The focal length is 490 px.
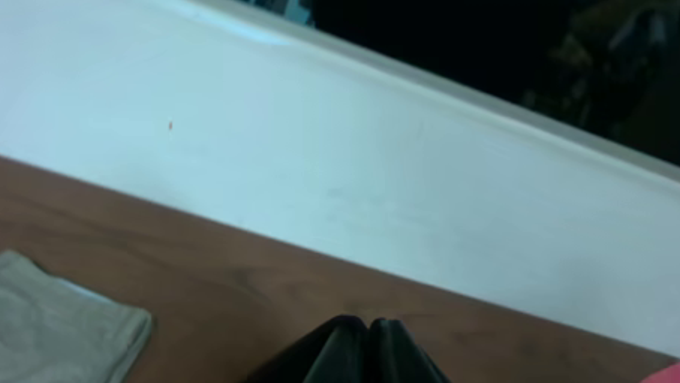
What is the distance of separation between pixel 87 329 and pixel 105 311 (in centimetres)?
3.8

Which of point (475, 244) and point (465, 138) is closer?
point (465, 138)

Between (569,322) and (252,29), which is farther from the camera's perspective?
(569,322)

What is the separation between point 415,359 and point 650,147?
3.344ft

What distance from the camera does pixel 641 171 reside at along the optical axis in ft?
2.42

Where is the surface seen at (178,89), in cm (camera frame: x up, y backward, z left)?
(15.3, -73.3, 23.8)

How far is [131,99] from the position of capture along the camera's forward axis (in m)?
0.75

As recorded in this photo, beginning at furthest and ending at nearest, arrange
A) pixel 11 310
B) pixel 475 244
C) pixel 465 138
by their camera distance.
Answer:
pixel 475 244 → pixel 465 138 → pixel 11 310

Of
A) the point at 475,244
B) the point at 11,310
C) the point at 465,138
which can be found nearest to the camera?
the point at 11,310

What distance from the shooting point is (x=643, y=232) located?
0.82 metres

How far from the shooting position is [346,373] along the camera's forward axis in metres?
0.07

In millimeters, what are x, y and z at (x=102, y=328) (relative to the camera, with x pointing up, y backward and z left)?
(-168, -623, 291)

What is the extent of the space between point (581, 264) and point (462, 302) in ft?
0.76

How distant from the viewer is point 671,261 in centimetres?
85.0

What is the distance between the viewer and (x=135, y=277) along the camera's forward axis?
75.2 cm

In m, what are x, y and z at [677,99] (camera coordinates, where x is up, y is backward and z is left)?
(0.167, -0.834, -0.614)

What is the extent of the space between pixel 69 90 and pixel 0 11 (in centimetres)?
13.2

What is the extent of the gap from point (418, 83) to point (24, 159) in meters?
0.67

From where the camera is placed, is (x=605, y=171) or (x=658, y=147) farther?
(x=658, y=147)

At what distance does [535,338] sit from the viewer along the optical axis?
0.91m

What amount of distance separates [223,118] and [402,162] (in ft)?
0.94

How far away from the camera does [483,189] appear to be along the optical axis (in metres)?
0.79

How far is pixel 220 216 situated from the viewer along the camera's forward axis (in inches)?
34.84
